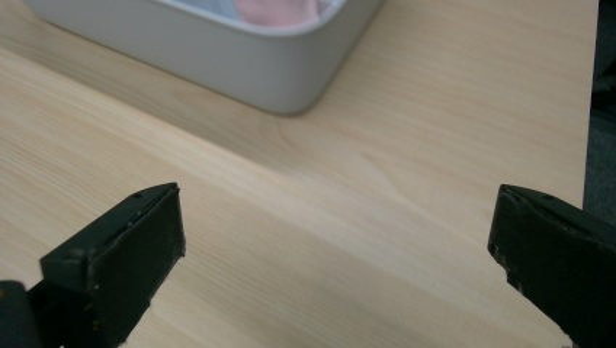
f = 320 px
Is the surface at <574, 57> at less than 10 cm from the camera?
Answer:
no
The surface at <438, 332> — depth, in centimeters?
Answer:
17.1 cm
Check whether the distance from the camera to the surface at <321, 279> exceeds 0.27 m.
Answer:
no
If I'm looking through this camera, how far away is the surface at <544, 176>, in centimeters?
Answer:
21.9 cm
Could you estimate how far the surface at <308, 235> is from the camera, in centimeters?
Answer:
19.6 cm
